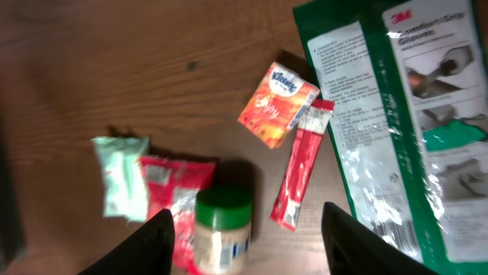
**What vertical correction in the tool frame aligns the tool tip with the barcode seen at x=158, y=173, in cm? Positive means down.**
10.7

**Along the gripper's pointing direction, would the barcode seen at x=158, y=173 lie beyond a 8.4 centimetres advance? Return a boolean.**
True

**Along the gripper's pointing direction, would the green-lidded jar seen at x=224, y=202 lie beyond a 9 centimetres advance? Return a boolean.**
True

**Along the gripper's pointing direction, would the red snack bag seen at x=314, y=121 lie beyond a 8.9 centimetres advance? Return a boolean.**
True

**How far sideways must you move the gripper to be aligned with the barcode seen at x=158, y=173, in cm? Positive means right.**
-11.1

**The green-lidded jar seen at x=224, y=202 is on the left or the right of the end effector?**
left

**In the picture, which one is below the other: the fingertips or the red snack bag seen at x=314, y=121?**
The fingertips

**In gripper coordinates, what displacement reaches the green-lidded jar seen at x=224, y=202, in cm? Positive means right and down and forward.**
-2.0, 10.9, 14.7

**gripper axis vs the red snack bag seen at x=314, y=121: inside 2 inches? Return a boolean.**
False

